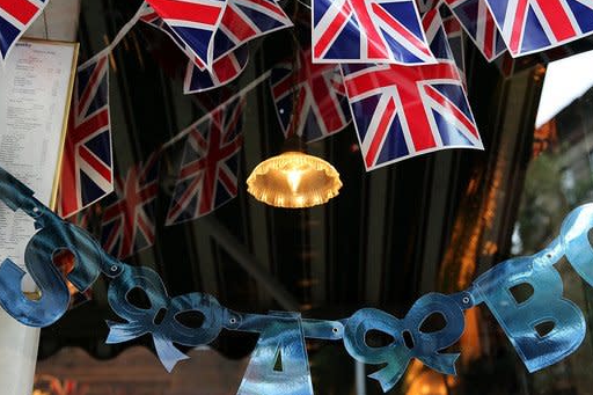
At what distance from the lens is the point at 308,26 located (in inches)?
129

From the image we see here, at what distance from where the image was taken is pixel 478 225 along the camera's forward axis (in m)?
5.10

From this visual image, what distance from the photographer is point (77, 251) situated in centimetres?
191

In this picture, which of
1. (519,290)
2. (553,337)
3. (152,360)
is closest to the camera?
(553,337)

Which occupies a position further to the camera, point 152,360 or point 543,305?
point 152,360

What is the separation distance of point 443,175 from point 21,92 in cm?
298

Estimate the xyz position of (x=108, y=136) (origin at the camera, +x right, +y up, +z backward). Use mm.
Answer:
(-667, 219, -2741)

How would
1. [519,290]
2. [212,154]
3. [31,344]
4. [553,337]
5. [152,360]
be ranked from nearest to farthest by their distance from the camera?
[553,337], [31,344], [212,154], [519,290], [152,360]

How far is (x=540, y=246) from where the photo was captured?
16.5 feet

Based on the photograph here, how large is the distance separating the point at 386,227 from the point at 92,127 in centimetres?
287

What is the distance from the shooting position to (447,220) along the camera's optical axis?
5153 millimetres

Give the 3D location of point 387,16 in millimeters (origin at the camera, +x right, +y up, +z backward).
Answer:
(247, 491, -2050)

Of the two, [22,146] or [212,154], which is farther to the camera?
[212,154]

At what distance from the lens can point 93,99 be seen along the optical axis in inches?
112

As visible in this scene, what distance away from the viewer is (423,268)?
18.3ft

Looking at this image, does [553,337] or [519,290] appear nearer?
[553,337]

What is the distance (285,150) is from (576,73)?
4.12 feet

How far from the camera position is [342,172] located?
4600mm

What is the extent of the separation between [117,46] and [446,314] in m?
2.08

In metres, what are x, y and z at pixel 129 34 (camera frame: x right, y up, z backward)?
(-0.73, 0.71, -3.33)

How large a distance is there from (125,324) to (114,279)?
110 millimetres

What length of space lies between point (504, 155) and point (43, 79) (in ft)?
9.35

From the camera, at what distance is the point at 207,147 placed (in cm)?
402
